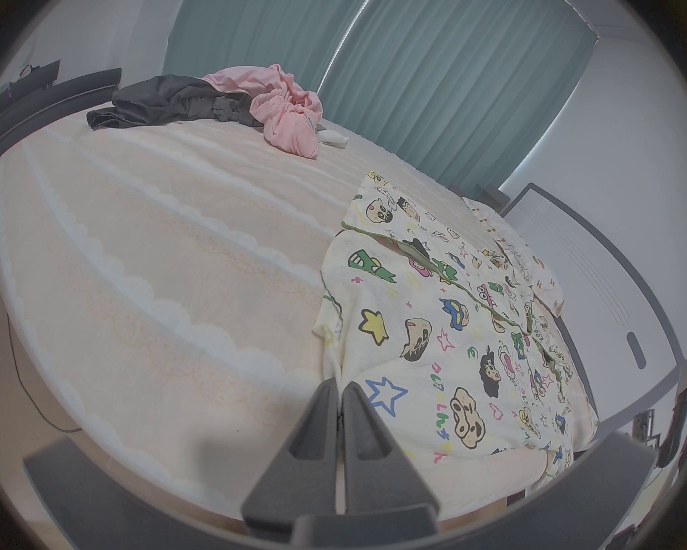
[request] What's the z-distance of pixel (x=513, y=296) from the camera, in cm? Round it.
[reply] 36 cm.
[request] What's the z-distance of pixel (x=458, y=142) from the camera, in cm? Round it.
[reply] 123 cm.
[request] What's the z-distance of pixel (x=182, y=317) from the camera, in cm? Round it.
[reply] 9 cm.
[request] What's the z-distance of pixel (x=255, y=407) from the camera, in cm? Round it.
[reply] 8 cm.
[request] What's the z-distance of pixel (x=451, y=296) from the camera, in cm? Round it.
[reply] 21 cm.
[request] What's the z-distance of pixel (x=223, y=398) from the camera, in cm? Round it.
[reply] 8 cm.
